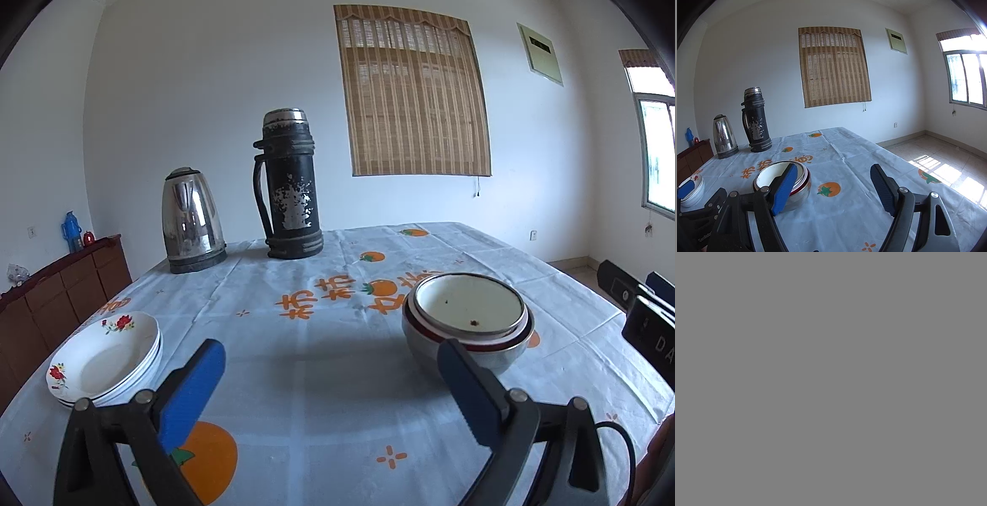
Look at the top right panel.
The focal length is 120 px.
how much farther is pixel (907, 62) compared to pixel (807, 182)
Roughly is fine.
1836 mm
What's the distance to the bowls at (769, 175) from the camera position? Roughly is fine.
232 mm
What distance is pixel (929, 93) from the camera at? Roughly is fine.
2204 mm
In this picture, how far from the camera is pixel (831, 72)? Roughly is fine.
1796 mm
